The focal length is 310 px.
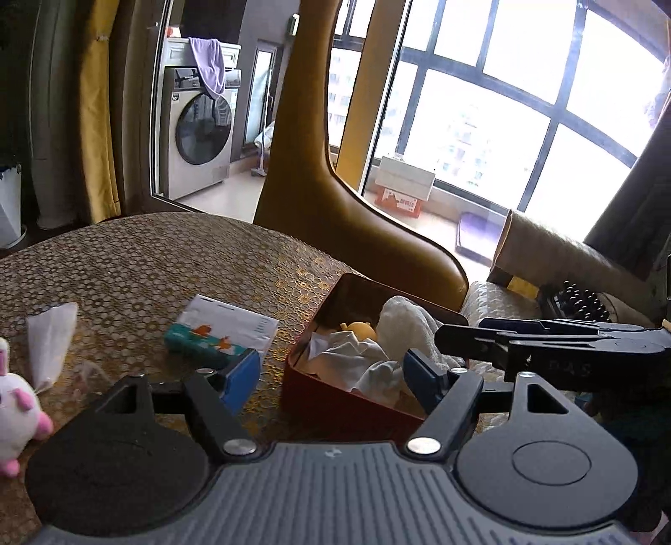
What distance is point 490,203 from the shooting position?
2.21 metres

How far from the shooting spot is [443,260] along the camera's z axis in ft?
2.50

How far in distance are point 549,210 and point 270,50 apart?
2.53m

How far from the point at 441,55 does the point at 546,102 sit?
863 mm

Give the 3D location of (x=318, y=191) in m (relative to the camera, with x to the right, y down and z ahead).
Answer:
(-0.037, -0.223, 0.789)

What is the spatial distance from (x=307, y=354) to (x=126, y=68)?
4.987ft

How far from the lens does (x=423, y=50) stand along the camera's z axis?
5.968ft

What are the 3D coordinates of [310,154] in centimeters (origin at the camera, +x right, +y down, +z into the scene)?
(-5.7, -32.1, 76.6)

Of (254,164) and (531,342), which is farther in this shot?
(254,164)

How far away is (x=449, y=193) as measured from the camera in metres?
2.26

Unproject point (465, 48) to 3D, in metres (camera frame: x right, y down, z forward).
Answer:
(0.971, -1.691, 1.689)

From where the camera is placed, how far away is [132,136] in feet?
3.92

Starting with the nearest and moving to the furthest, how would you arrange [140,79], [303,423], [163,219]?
[303,423], [163,219], [140,79]

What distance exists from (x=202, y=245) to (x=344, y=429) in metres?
0.38

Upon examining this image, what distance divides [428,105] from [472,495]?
8.238ft

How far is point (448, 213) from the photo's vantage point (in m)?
2.31

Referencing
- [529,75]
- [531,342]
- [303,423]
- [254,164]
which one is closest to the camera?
[531,342]

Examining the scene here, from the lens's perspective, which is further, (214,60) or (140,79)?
(214,60)

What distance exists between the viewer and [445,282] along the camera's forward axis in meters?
0.74

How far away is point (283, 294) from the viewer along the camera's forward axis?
44.9 cm

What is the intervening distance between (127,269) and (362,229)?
1.789 feet

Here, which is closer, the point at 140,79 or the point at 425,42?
the point at 140,79

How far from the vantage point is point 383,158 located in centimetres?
208.3
